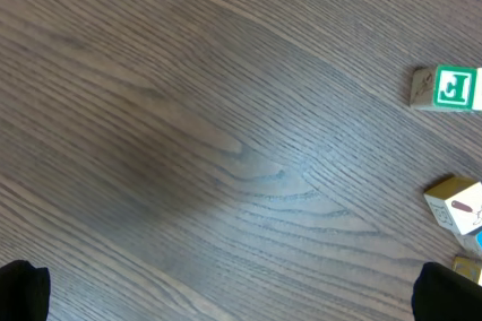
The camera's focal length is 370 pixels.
Prompt: What is the remaining forward travel for the fingers to reach the letter cube at column 450, row 88 (inches)?
Response: approx. 7.4 inches

Prompt: Give me the depth of the T-lettered cube at column 458, row 199. Report lengths in inches.
Response: approx. 10.6 inches

Prompt: Determine if the letter cube at column 450, row 88 is positioned left of the end effector. Answer yes or no.
Response: no

Prompt: What side-to-side motion aligns the claw with the T-lettered cube at column 458, row 199 (inches)?
Response: 7.0 inches to the right

